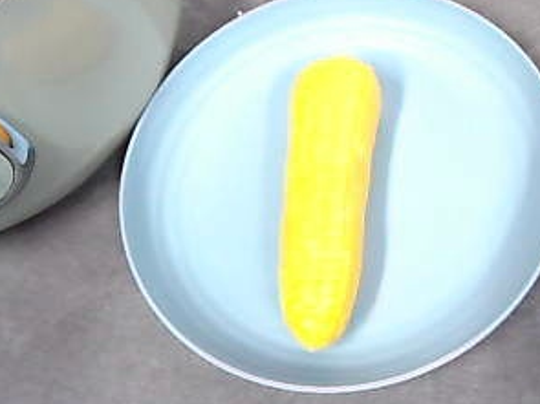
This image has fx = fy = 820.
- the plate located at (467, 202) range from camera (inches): 14.3
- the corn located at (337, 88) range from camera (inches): 14.5
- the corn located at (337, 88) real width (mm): 34
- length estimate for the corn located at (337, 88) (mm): 131
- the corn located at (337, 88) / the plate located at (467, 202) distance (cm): 7.6
